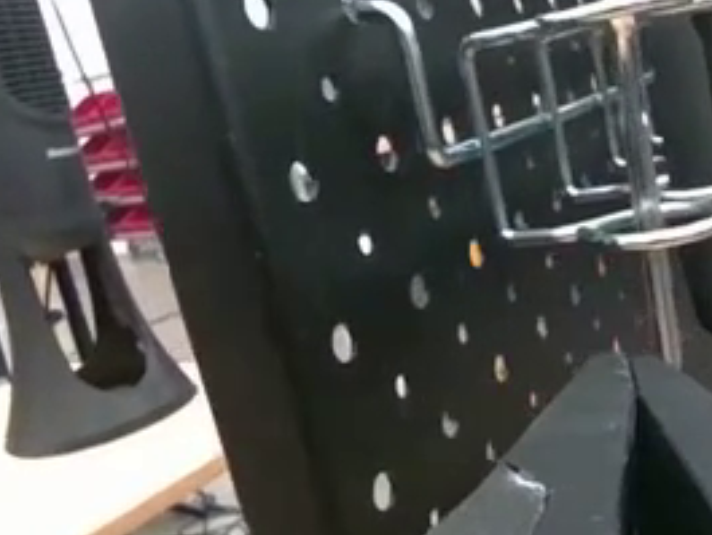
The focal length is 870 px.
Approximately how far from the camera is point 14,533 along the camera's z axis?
1.082 meters

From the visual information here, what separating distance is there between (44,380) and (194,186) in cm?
124.3

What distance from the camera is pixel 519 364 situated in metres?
0.185

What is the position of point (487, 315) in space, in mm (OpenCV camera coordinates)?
(27, 10, 178)

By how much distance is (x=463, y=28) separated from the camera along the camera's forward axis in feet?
0.595

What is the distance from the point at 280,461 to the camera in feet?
0.467

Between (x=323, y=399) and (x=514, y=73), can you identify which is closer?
(x=323, y=399)

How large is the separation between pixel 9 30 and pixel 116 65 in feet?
4.106

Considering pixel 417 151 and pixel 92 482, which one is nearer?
pixel 417 151

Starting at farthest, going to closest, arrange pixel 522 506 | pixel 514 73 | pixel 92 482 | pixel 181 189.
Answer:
pixel 92 482 → pixel 514 73 → pixel 181 189 → pixel 522 506

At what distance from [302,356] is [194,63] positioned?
1.80 inches

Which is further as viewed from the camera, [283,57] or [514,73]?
[514,73]

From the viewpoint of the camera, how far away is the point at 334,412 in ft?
0.471

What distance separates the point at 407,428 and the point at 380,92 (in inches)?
2.34

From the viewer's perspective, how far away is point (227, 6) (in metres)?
0.133

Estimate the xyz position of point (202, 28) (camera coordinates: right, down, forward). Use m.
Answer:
(-0.021, -0.034, 0.130)

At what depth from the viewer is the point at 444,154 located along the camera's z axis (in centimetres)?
16.6

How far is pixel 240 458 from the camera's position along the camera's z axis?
145mm

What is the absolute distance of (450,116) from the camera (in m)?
0.172

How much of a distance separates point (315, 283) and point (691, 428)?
0.075 meters

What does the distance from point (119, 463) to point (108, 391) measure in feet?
0.478

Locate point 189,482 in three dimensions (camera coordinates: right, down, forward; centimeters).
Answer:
(-18.6, 25.1, 109.7)

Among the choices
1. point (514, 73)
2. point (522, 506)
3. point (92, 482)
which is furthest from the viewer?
point (92, 482)
